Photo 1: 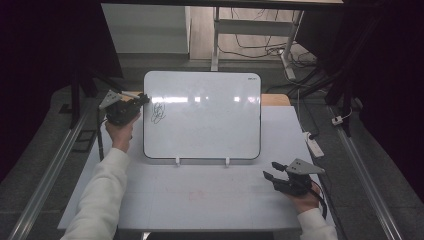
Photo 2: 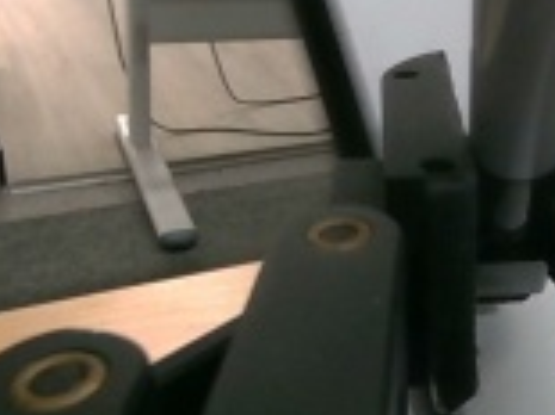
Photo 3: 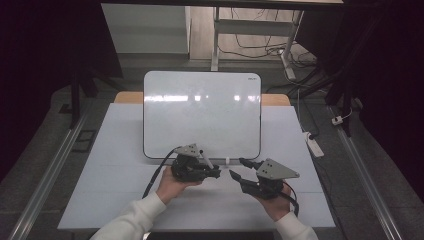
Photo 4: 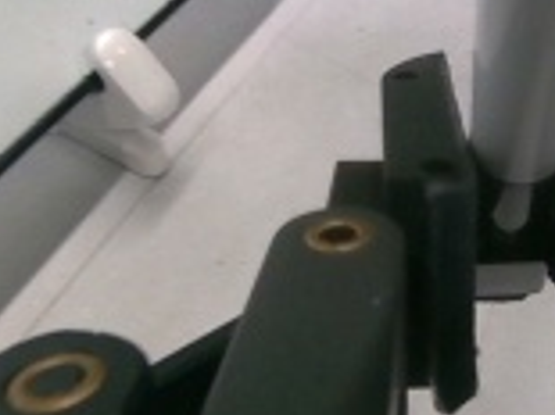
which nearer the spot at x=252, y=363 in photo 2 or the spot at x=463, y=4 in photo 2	the spot at x=252, y=363 in photo 2
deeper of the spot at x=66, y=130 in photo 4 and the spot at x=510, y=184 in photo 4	the spot at x=66, y=130 in photo 4
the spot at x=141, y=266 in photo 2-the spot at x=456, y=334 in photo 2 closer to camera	the spot at x=456, y=334 in photo 2
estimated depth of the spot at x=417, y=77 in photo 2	11.6 cm
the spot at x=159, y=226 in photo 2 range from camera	140.4 cm
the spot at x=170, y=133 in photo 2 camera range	170.8 cm
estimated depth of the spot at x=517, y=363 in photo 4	19.5 cm
